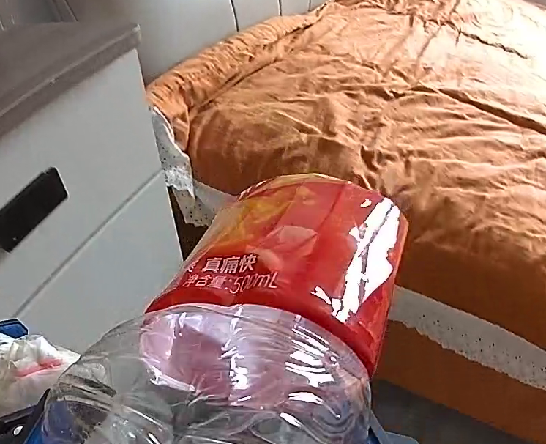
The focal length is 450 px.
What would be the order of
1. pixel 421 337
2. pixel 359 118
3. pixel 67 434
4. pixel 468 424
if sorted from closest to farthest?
pixel 67 434 → pixel 421 337 → pixel 359 118 → pixel 468 424

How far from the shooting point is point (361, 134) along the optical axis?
2.327ft

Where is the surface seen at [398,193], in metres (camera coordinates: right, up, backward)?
(0.181, 0.043, -0.629)

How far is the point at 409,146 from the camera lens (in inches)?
27.28

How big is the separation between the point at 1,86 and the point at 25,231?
0.12 metres

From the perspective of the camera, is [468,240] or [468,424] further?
[468,424]

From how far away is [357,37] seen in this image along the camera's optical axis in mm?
1001

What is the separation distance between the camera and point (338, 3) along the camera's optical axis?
1194 millimetres

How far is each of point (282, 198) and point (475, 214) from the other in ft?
1.82

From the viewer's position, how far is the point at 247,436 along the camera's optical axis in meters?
0.08

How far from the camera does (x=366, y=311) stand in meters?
0.10

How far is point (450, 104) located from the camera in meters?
0.79

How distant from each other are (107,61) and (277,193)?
278 mm

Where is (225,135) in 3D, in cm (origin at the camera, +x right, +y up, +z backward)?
(-7.3, 13.8, -70.0)

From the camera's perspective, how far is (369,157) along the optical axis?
662mm

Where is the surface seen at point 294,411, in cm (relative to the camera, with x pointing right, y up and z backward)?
(0.5, -3.6, -8.1)

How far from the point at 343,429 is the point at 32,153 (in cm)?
31.5

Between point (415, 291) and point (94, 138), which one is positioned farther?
point (415, 291)

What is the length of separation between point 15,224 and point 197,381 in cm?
29.4

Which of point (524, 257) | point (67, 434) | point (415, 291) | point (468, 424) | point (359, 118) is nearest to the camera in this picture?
point (67, 434)

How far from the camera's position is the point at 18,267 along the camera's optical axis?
328 millimetres

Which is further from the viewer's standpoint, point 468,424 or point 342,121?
point 468,424

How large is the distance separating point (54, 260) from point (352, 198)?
325mm
